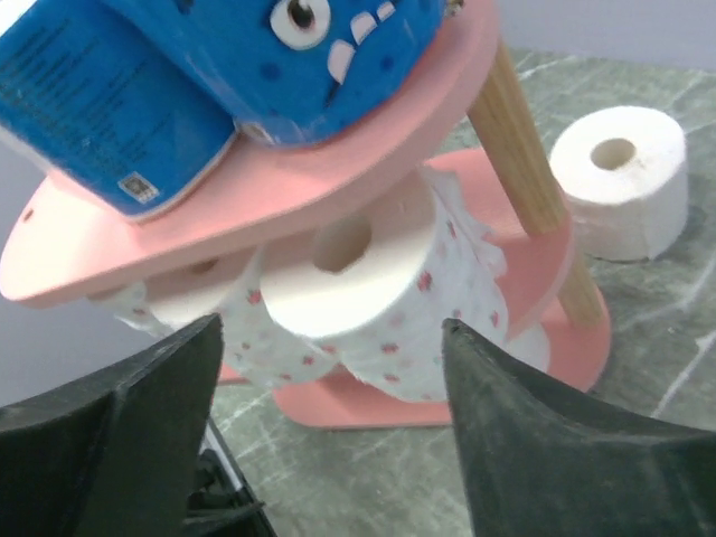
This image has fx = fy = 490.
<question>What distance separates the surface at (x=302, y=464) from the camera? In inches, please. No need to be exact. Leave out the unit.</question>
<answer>22</answer>
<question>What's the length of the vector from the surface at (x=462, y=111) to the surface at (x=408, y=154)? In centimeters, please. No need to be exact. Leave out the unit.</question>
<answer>3</answer>
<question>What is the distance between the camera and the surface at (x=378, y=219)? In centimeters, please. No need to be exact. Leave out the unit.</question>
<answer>25</answer>
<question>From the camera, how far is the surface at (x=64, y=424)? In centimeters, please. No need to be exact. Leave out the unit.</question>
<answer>7</answer>
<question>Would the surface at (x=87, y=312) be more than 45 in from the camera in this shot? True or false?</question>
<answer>false</answer>
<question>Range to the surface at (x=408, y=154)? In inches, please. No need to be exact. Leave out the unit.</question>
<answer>8</answer>
